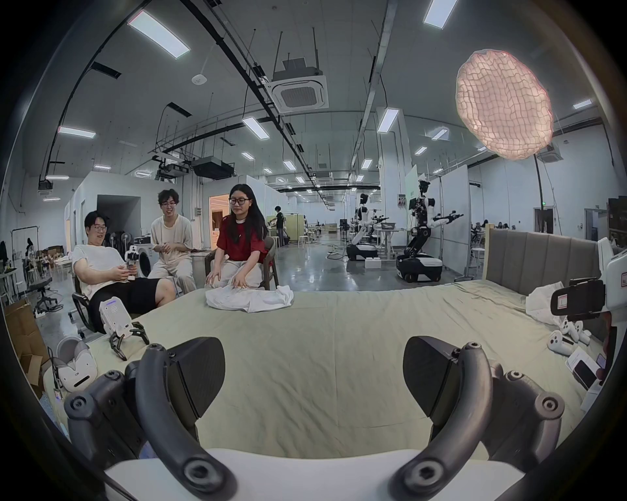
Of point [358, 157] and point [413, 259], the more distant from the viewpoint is point [358, 157].
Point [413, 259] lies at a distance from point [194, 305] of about 2.60 metres.
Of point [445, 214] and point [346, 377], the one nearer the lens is point [346, 377].
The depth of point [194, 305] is 0.80 metres.
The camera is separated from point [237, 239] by 1.28 metres.
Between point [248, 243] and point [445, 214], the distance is 3.30 metres.
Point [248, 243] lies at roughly 1.29 metres from the camera.
